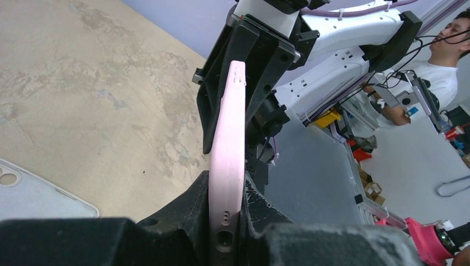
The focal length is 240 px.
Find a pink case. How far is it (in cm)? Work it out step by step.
Position in the image: (227, 139)
Edge pixels: (211, 161), (244, 163)
Size in pixels = sqrt((244 - 211)**2 + (163 - 161)**2) = 33 px
Actual size ~ 1.2 cm
Distance from the camera = focal length * actual size / size in pixels = 240 * 1.2 / 33 = 8.7 cm
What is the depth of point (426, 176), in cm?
230.5
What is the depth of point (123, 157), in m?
0.408
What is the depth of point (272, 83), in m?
0.235
